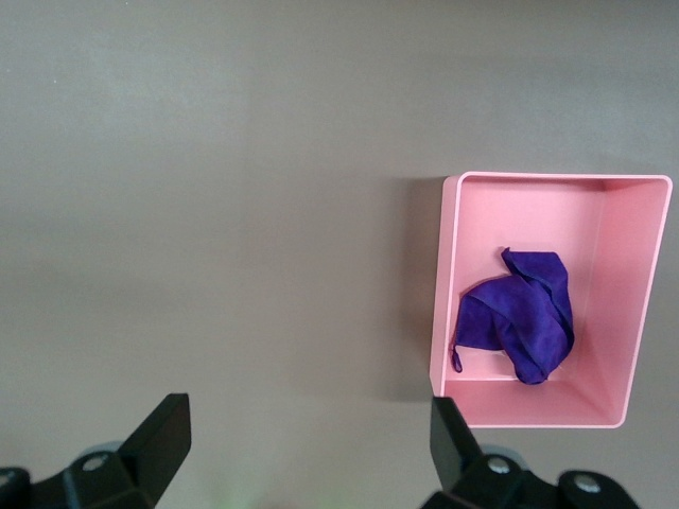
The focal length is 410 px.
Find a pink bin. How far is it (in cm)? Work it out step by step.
Location: (602, 222)
Edge pixels: (539, 426), (558, 175)
Size in the image = sqrt((558 - 539)^2 + (426 - 175)^2) = 252 px
Real size ≈ 33.6 cm
Distance = focal length * real size / size in the image = 410 * 33.6 / 252 = 54.7 cm
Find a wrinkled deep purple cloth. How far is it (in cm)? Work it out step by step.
Location: (517, 313)
Edge pixels: (461, 304), (572, 323)
Size in the image = sqrt((572 - 461)^2 + (323 - 304)^2) = 113 px
Real size ≈ 16.2 cm
Distance = focal length * real size / size in the image = 410 * 16.2 / 113 = 58.8 cm
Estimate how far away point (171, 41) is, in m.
0.511
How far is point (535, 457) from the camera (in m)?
0.659
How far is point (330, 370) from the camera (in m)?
0.618
